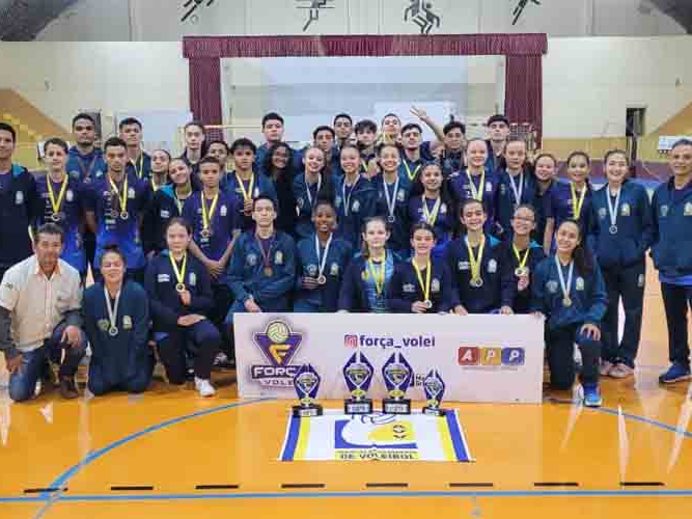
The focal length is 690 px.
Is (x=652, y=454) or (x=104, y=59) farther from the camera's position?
(x=104, y=59)

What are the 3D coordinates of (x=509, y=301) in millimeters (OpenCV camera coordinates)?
(1157, 297, 4862)

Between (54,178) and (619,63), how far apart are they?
20.8 metres

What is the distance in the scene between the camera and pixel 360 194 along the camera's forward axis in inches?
219

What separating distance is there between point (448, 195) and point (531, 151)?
47.7ft

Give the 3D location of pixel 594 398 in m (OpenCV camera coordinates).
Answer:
(1.65, 0.92, 4.57)

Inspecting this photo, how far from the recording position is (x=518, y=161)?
18.0ft

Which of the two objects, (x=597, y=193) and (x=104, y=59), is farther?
(x=104, y=59)

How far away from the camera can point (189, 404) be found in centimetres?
463

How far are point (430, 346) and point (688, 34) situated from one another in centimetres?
2245

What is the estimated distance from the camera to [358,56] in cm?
2096

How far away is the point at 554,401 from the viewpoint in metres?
4.66

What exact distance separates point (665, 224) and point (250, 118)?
59.7 ft

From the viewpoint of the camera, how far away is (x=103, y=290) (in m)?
4.80

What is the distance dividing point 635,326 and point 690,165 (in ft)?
3.98

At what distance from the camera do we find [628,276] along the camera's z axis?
5.02m

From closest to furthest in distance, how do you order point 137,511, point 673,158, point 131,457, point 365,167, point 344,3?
point 137,511 < point 131,457 < point 673,158 < point 365,167 < point 344,3

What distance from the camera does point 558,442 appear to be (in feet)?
13.1

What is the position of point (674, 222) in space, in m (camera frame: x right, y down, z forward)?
(2.27, -0.25, 4.78)

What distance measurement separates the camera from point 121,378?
4823 mm

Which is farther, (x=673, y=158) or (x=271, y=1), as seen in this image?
(x=271, y=1)

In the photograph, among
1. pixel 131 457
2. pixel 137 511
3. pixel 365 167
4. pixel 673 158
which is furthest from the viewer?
pixel 365 167

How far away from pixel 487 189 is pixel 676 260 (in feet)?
4.90
